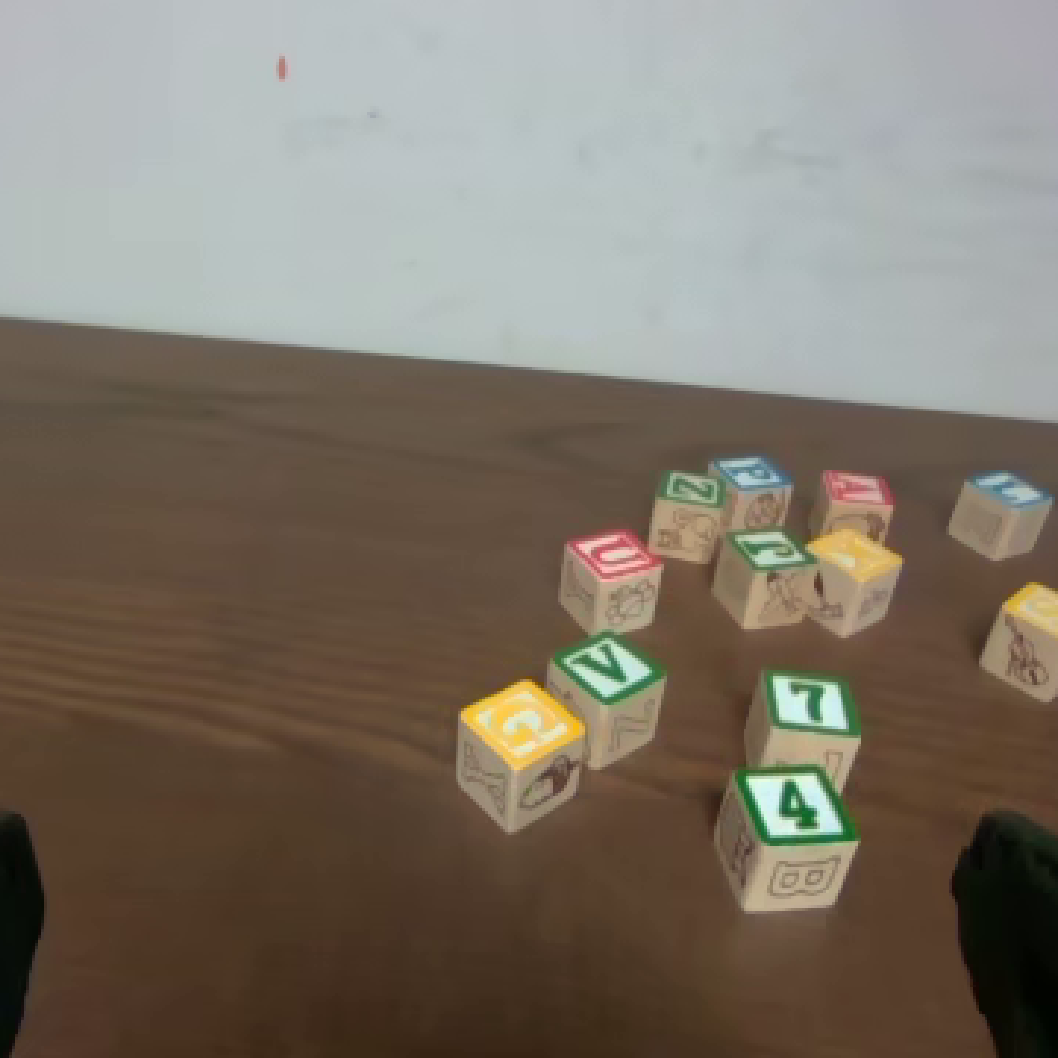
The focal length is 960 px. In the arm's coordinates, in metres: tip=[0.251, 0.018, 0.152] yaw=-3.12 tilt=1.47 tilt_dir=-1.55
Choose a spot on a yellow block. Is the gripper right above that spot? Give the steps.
Yellow block: at (847, 548)
Going straight down, the gripper lands: below the image
Gap right in the image ≈ 0.159 m
Gap up in the image ≈ 0.275 m
Image right, in the arm's axes = (cos(yaw), sin(yaw)) = (cos(-3.12), sin(-3.12)) = (-1.000, -0.022)
Image up, in the arm's axes = (-sin(yaw), cos(yaw)) = (0.022, -1.000)
Move = gap right × image right + gap up × image up = 0.159 × (-1.000, -0.022) + 0.275 × (0.022, -1.000) = (-0.153, -0.278) m
Target = tip + move = (0.251, 0.018) + (-0.153, -0.278) = (0.098, -0.260) m
Distance to move = √((-0.153)² + (-0.278)²) = 0.317 m
Lined up (within 0.02 m)? 0.317 ≥ 0.02, so no
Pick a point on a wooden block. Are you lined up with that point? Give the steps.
Wooden block: at (789, 827)
Going straight down, the gripper lands: below the image
Gap right in the image ≈ 0.096 m
Gap up in the image ≈ 0.125 m
Image right, in the arm's axes = (cos(yaw), sin(yaw)) = (cos(-3.12), sin(-3.12)) = (-1.000, -0.022)
Image up, in the arm's axes = (-sin(yaw), cos(yaw)) = (0.022, -1.000)
Move = gap right × image right + gap up × image up = 0.096 × (-1.000, -0.022) + 0.125 × (0.022, -1.000) = (-0.093, -0.127) m
Target = tip + move = (0.251, 0.018) + (-0.093, -0.127) = (0.158, -0.109) m
Distance to move = √((-0.093)² + (-0.127)²) = 0.157 m
Lined up (within 0.02 m)? 0.157 ≥ 0.02, so no
